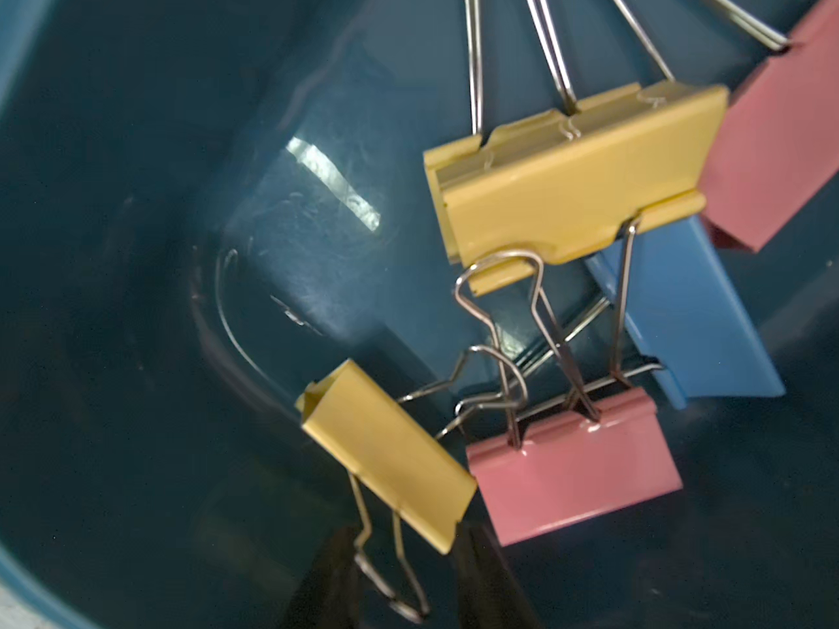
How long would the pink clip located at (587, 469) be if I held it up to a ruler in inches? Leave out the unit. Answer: 2.0
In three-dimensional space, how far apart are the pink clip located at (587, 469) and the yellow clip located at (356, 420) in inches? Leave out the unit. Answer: 2.5
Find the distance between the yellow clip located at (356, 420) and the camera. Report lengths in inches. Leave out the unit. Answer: 4.1
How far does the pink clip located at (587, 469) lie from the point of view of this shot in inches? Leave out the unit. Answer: 4.6
